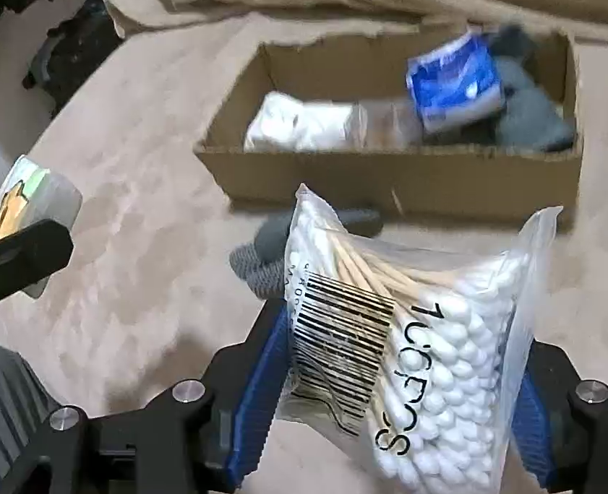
Prompt: As seen in the photo, which lies farther from the camera: the grey glove seen at (270, 255) or the white cloth seen at (297, 128)?
Response: the white cloth

Prompt: As seen in the photo, which lies farther from the camera: the open cardboard box seen at (395, 178) or the point at (245, 310)?
Response: the point at (245, 310)

Prompt: As seen in the photo, which lies farther from the camera: the point at (134, 289) or the blue packet seen at (454, 81)?
Response: the point at (134, 289)

Prompt: As seen in the photo, which lies farther from the camera: the point at (598, 391) or the point at (431, 9)?
Response: the point at (431, 9)

Prompt: As seen in the photo, which lies farther from the camera: the point at (567, 64) or the point at (254, 359)?
Response: the point at (567, 64)

